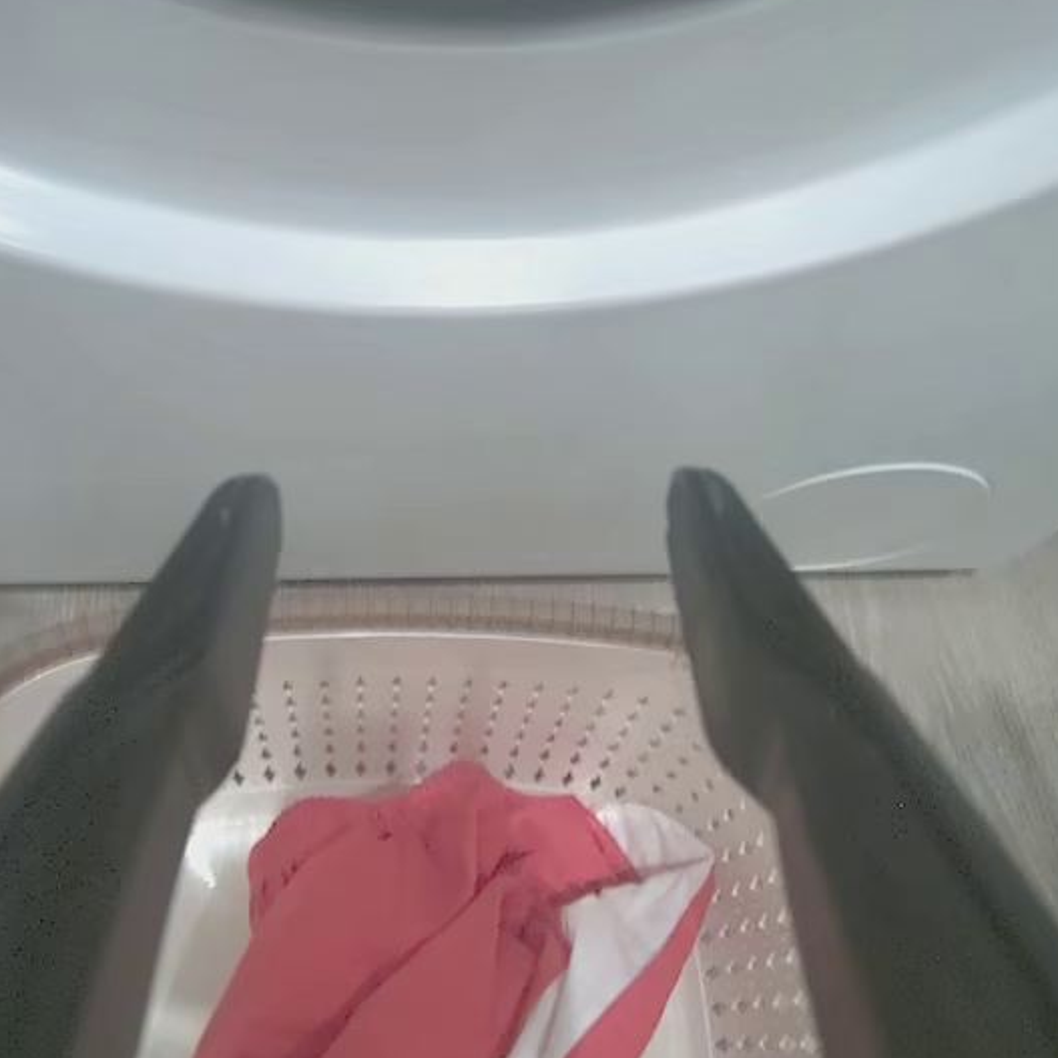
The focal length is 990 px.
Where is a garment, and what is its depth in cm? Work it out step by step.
Location: (408, 950)
Endpoints: (245, 945), (697, 945)
Apparent size = 697 - 245 = 452 px
Physical size ≈ 15.8 cm
Distance = focal length · physical size / apparent size = 990 · 15.8 / 452 = 34.6 cm
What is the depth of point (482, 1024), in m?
0.30
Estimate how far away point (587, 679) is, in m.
0.36
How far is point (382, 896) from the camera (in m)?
0.34
